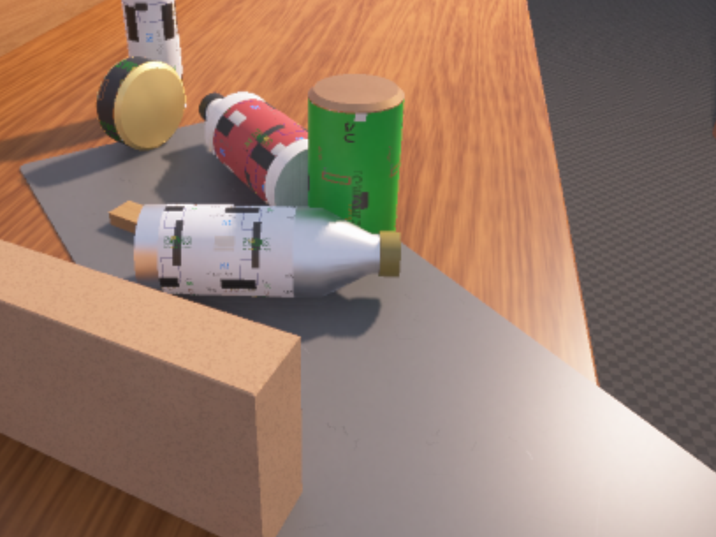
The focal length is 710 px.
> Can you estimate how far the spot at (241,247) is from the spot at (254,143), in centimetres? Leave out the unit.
13.9
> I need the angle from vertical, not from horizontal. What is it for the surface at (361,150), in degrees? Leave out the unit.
0
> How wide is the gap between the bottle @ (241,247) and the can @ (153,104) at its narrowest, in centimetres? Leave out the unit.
17.3
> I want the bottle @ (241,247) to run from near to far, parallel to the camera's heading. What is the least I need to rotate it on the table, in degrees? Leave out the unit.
88
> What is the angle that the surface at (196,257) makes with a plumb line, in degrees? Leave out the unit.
23
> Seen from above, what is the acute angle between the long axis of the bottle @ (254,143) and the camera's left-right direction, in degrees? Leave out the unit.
56
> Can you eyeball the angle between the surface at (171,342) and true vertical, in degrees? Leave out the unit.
90
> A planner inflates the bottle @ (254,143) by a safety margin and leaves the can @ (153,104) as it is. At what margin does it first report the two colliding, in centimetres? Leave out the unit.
2.0
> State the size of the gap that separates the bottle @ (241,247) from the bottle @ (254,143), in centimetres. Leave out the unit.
3.9
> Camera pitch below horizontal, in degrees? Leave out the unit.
35
